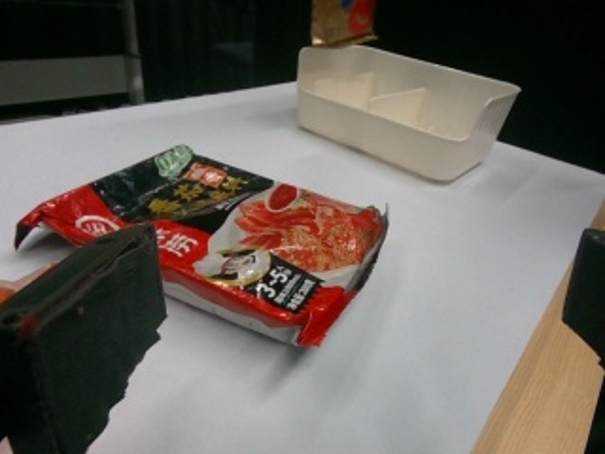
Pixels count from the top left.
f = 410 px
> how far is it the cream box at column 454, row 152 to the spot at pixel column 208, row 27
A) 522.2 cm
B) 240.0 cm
B
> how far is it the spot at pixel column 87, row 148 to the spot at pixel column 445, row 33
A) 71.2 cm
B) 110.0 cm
A
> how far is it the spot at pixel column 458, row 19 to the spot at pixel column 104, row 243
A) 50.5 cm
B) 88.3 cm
B
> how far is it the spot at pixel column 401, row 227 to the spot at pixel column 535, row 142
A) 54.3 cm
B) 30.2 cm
A
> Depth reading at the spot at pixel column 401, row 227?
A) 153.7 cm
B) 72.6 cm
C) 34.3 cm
C
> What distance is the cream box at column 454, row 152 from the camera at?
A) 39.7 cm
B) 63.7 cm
A
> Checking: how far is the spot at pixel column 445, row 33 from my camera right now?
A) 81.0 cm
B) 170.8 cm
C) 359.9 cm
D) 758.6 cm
A
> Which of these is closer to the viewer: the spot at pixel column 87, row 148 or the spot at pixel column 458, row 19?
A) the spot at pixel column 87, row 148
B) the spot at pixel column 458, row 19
A
